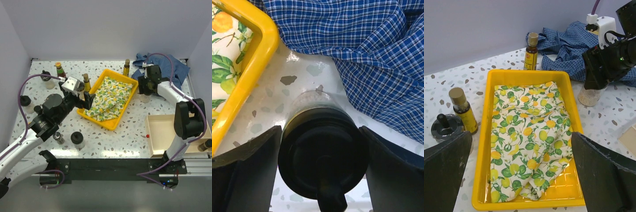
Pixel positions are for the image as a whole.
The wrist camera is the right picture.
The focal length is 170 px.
<question>How long would a straight line from the spot at pixel (482, 55) to the yellow tray at (488, 110) be? (in mm)</question>
<answer>About 315 millimeters, straight-line.</answer>
<question>Is the yellow tray at (488, 110) or is the spot at pixel (529, 187) the farther one from the camera?</question>
<answer>I think the yellow tray at (488, 110).</answer>
<question>Estimate the distance between the camera and the spot at pixel (432, 128). (in mm)</question>
<answer>It's 339 millimeters away.</answer>
<question>depth from camera for the spot at pixel (482, 55)
(in mm)</question>
<answer>Somewhere near 670 millimeters.</answer>
<question>What distance separates the spot at pixel (432, 128) from the spot at pixel (486, 158)? (in mm)</question>
<answer>It comes to 129 millimeters.</answer>
